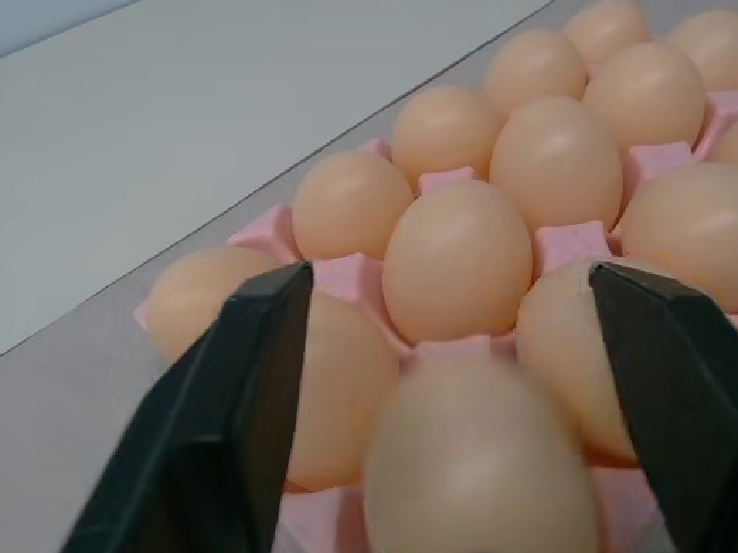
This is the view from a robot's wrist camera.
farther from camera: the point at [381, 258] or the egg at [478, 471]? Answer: point at [381, 258]
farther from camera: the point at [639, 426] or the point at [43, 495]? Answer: point at [43, 495]
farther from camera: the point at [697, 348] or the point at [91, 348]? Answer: point at [91, 348]
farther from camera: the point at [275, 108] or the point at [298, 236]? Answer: point at [275, 108]
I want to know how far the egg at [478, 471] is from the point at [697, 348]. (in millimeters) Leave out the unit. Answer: 40
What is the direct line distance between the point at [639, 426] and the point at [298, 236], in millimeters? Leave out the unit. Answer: 106
